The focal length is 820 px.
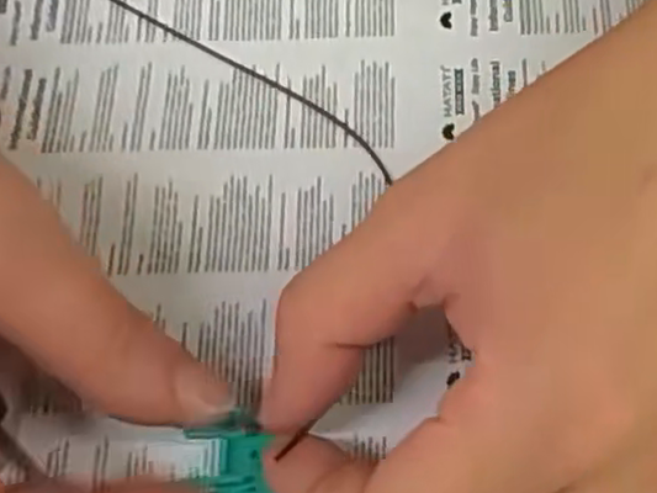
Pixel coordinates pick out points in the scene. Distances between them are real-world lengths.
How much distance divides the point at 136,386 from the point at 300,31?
0.379 ft

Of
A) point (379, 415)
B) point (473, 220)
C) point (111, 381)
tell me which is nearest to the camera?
point (473, 220)

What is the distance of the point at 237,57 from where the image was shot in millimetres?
243

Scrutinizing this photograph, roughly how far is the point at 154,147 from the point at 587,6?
127 millimetres

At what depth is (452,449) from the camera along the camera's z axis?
136 mm

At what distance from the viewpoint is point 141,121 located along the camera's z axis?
23.9 cm

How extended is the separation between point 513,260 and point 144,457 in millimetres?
110

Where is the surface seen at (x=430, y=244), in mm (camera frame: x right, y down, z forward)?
(20, 0, 160)

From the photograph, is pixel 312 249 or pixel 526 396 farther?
pixel 312 249

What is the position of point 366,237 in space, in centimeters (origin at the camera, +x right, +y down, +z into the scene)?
(0.8, -0.2, 17.1)

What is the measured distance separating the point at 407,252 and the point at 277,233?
0.209ft

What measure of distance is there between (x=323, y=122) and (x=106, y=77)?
6.2cm

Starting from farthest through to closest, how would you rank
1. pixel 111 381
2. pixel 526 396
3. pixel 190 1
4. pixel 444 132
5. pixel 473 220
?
pixel 190 1, pixel 444 132, pixel 111 381, pixel 473 220, pixel 526 396

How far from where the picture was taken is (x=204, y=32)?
247 mm

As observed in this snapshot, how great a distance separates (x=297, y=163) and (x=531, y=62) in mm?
71

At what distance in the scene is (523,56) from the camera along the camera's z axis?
9.00 inches

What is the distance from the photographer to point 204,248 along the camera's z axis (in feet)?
0.731

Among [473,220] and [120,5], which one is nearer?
[473,220]

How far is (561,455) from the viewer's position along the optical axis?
0.412 ft

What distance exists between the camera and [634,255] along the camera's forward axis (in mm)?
131

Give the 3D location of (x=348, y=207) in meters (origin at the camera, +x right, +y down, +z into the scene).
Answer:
(0.006, -0.010, 0.220)

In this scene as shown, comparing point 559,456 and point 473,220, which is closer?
point 559,456

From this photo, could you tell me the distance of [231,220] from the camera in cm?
22.5
